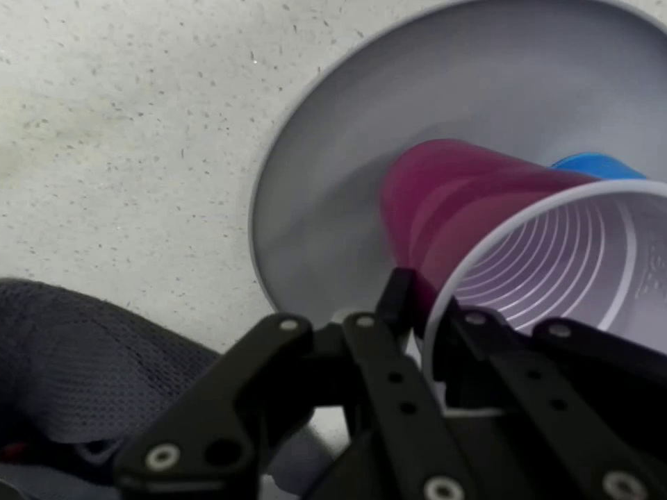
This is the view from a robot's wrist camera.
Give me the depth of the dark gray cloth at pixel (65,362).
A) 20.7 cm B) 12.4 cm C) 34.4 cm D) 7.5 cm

C)

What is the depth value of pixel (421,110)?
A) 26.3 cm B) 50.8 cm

A)

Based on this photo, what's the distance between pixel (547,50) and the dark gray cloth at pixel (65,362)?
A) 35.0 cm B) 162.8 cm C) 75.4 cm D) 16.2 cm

A)

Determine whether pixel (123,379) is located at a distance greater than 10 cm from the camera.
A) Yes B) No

A)

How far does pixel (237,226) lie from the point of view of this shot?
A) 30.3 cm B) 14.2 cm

A)

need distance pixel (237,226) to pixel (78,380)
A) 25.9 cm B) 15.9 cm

B)

